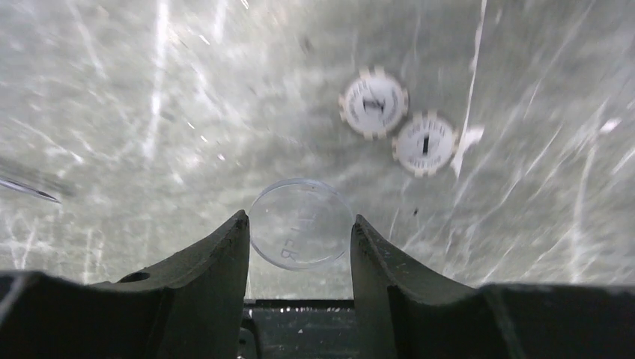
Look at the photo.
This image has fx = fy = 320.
### check: width of the white poker chip @ (374,100) < 5.1 cm? Yes or no?
yes

### How far does the white poker chip @ (374,100) lie from the point of view of this shot in centimetres? Round it. Answer in a sentence.
Its depth is about 19 cm.

